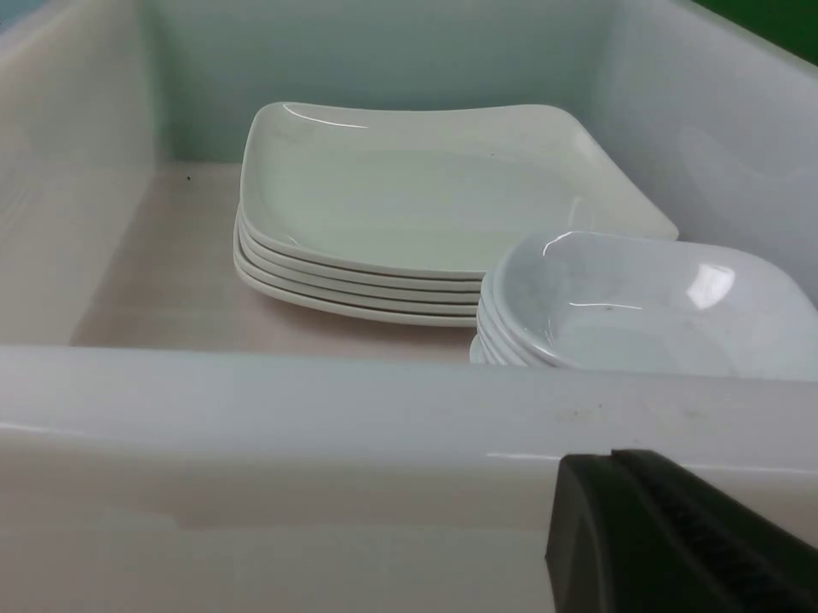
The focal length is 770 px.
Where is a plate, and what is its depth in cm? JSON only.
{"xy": [388, 192], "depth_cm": 49.0}
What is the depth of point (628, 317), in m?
0.334
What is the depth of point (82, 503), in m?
0.143
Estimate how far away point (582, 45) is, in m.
0.544
